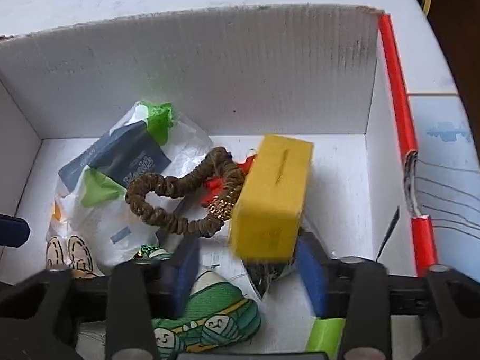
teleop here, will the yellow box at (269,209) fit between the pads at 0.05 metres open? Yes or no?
yes

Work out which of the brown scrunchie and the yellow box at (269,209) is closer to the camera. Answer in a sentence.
I'd say the yellow box.

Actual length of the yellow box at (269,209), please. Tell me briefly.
Somewhere around 0.066 metres.

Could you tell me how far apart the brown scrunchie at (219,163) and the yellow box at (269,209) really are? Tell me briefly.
Best guess: 0.086 metres.

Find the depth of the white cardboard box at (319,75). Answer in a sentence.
The camera is 0.240 metres from the white cardboard box at (319,75).

